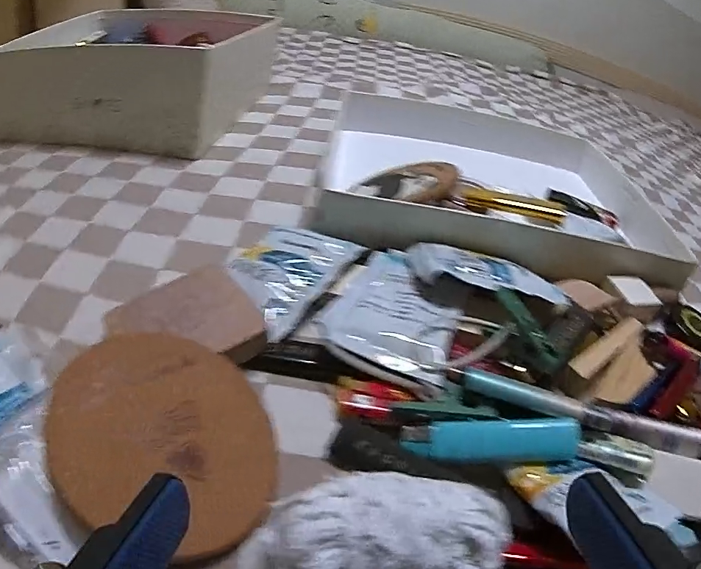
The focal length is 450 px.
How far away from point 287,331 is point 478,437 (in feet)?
0.367

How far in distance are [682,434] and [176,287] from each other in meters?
0.282

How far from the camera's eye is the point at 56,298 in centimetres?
23.2

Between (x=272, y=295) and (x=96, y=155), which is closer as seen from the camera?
(x=272, y=295)

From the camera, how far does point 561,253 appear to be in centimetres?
29.7

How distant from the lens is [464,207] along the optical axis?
0.342m

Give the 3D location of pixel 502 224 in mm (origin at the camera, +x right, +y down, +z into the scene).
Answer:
(100, -42, 288)

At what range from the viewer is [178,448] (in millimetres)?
155

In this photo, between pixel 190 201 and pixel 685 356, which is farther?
pixel 190 201

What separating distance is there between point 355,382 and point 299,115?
17.00 inches

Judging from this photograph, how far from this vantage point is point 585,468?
17.1cm

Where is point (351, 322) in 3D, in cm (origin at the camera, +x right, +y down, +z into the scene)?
(0.1, 1.9, 23.0)

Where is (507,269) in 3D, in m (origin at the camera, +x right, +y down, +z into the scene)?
(0.096, -0.011, 0.267)

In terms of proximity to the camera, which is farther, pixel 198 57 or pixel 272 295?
pixel 198 57

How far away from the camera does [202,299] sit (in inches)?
8.97

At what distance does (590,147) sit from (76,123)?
59.7 cm

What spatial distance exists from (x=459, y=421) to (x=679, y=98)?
1598mm

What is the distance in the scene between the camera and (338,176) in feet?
1.371

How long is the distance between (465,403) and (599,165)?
419 millimetres

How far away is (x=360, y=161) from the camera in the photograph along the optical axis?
0.452 meters

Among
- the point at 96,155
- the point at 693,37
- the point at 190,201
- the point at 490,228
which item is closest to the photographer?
the point at 490,228

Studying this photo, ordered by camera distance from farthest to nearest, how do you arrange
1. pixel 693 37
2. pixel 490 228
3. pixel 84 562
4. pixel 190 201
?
1. pixel 693 37
2. pixel 190 201
3. pixel 490 228
4. pixel 84 562

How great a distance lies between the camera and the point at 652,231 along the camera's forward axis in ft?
1.213
